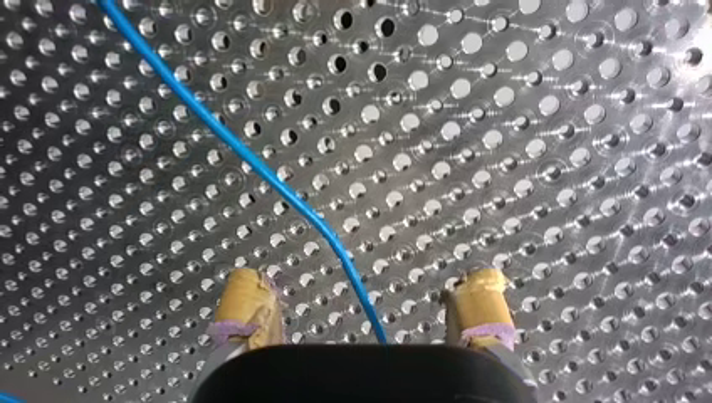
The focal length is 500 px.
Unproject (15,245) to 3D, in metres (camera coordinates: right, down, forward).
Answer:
(-0.219, 0.019, 0.324)

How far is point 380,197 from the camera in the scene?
26.2 centimetres

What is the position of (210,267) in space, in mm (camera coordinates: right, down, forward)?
(-87, 31, 299)

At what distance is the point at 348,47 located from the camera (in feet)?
0.79

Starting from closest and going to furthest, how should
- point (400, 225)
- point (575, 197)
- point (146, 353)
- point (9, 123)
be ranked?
point (575, 197)
point (400, 225)
point (9, 123)
point (146, 353)

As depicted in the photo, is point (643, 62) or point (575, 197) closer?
point (643, 62)

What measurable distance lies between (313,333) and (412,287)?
6.9 centimetres

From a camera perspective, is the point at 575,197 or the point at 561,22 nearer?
the point at 561,22

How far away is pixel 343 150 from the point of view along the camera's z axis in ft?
0.84

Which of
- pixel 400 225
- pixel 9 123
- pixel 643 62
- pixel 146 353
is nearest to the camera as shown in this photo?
pixel 643 62

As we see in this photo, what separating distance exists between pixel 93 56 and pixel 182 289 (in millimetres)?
139

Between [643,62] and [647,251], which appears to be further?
[647,251]

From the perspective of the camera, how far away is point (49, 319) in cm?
34.1

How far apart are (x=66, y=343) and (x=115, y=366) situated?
3.7 cm

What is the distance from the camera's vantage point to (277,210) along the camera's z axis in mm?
278

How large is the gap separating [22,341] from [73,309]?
5.7 centimetres

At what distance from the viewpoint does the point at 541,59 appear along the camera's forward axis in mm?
224

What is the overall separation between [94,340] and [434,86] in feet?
0.90

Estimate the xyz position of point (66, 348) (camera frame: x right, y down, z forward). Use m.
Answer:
(-0.201, 0.091, 0.349)

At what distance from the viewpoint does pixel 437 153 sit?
24.8 cm

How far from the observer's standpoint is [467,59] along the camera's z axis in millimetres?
231

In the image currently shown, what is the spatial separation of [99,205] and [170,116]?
7.7 cm

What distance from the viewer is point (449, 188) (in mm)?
252
